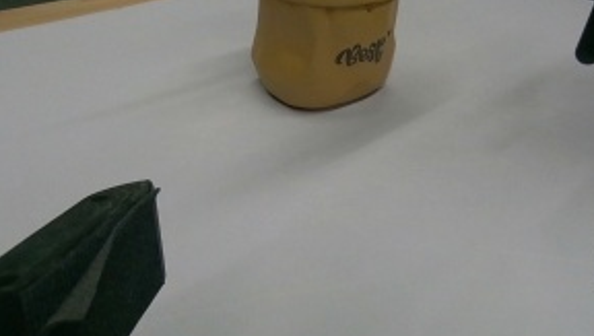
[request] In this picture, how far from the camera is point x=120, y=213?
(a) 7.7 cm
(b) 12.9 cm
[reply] a
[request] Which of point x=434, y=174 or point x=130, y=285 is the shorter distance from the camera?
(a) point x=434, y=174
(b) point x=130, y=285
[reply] b
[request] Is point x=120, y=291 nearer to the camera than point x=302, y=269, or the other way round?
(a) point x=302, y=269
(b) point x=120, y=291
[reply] b
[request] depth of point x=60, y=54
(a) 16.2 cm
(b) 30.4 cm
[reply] b
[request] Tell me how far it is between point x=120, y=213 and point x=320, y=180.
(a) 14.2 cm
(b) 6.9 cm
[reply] a
